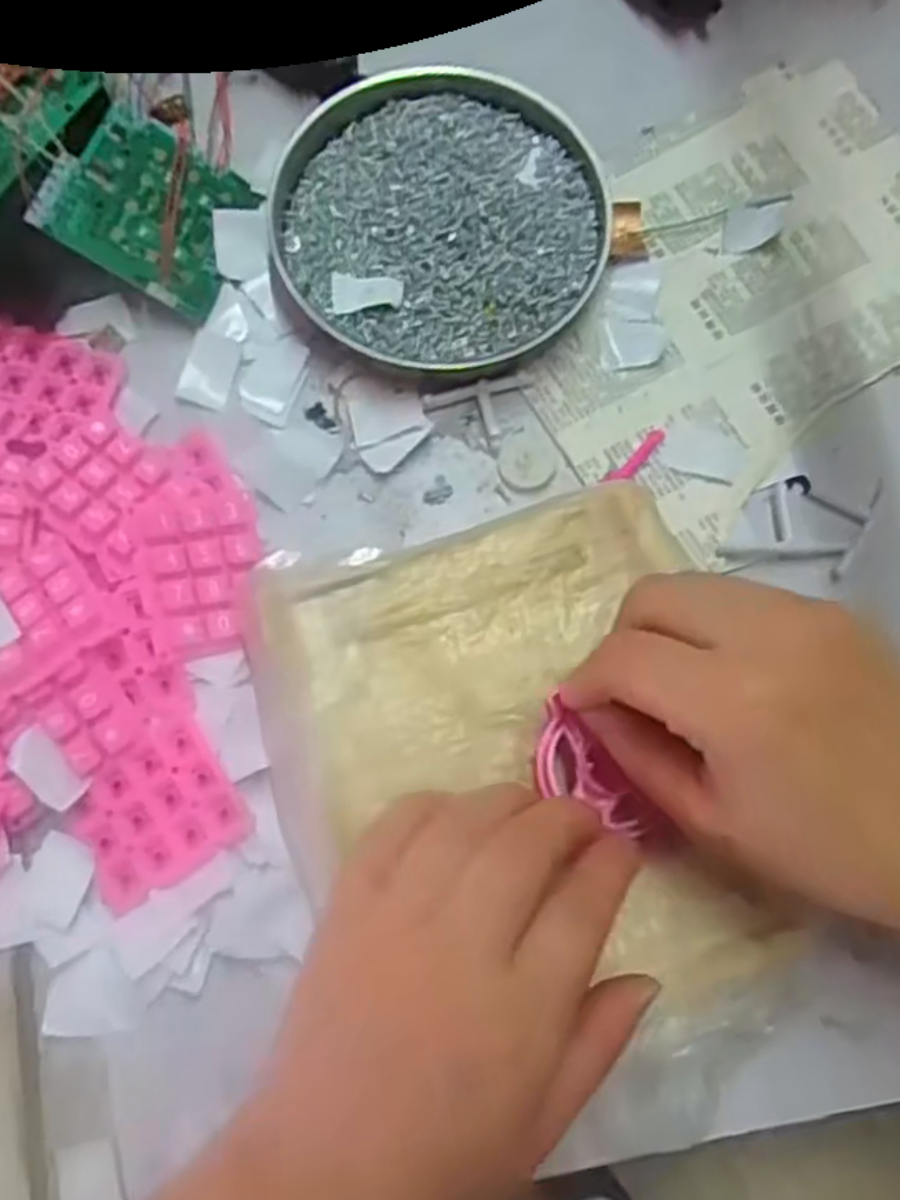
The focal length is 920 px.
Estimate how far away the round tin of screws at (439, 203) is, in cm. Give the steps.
Edges: (266, 216), (613, 216)
Actual size ≈ 14.6 cm
Size in pixels = 613 - 266 = 347 px
Distance from the camera = focal length · actual size / size in pixels = 920 · 14.6 / 347 = 38.7 cm
